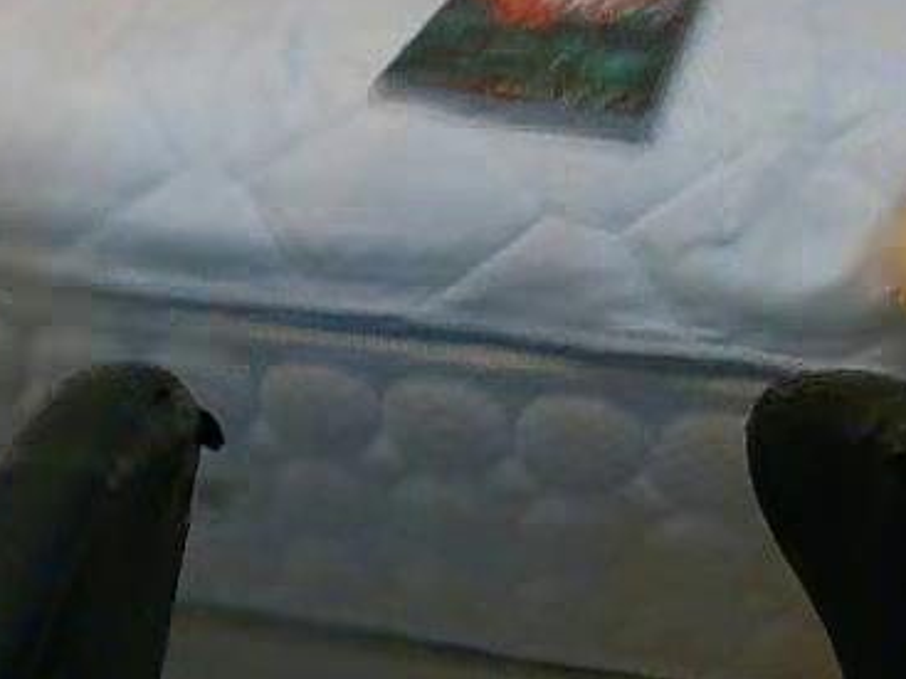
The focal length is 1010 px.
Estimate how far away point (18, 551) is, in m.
0.07
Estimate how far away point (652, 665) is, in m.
0.54
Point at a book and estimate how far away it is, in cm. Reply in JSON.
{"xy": [559, 35], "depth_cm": 54.4}
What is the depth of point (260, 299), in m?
0.48
